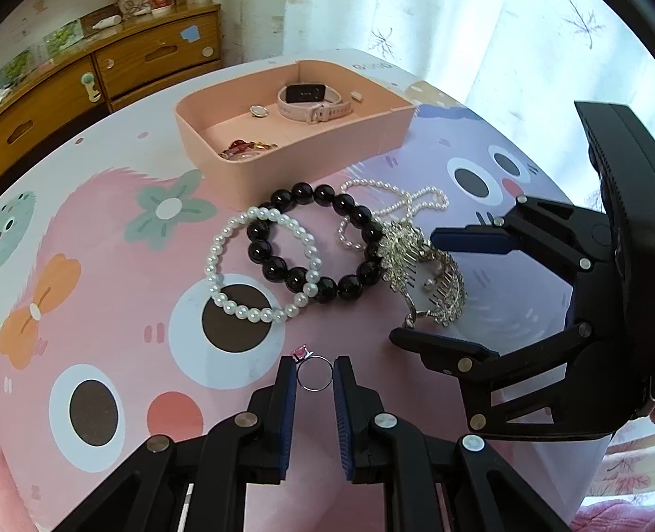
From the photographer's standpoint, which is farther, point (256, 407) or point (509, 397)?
point (509, 397)

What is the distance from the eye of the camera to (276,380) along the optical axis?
98 millimetres

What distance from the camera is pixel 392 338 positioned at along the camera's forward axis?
151 millimetres

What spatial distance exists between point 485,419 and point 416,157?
0.233 m

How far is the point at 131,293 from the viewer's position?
0.497 ft

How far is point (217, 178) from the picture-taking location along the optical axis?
0.181 m

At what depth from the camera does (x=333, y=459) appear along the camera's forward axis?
4.83 inches

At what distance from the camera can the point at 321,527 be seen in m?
0.102

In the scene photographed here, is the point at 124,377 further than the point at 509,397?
No

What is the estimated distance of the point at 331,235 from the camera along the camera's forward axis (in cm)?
19.2

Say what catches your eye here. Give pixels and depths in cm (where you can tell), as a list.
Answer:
- white curtain [451,38]
- black bead bracelet [316,252]
- white pearl bracelet [260,266]
- pink tray [311,159]: 19.2 cm
- pink watch [311,101]
- pink stone [313,373]

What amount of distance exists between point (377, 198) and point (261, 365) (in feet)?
0.484

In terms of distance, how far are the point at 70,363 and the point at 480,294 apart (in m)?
0.285

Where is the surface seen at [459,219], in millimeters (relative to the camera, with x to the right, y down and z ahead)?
(110, -41, 220)

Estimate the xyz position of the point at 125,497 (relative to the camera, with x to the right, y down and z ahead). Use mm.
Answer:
(-50, 57, 40)

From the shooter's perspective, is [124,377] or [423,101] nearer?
[124,377]

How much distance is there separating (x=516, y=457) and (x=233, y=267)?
227 mm

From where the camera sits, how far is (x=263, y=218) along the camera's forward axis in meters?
0.172
